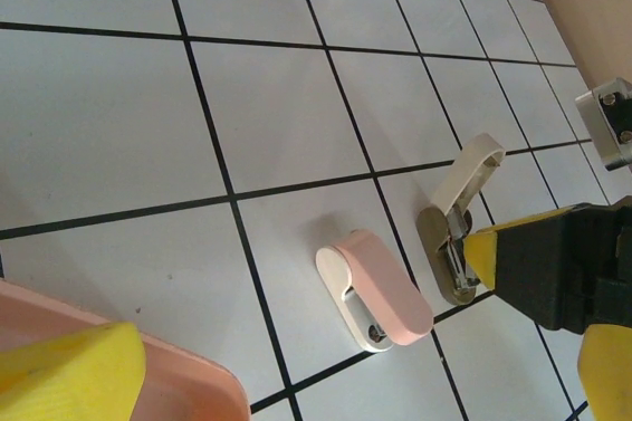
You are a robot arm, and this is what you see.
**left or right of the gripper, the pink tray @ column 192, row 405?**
left

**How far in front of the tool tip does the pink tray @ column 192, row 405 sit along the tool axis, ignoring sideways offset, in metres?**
around 0.053 metres

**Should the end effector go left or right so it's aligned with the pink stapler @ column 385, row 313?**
right

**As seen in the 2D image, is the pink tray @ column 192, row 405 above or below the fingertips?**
below

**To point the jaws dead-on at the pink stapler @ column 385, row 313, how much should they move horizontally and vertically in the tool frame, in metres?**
right 0.013 metres, then down 0.080 metres

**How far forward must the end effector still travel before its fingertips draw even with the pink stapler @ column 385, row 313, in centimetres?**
around 9.7 centimetres

